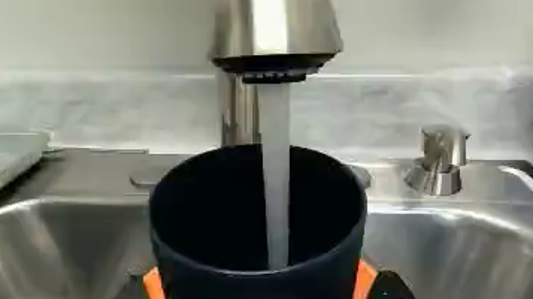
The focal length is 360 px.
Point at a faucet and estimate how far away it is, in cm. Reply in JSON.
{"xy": [435, 172], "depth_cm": 35.5}
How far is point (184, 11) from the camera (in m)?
0.408
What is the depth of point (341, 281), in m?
0.109
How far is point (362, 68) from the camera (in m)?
0.416
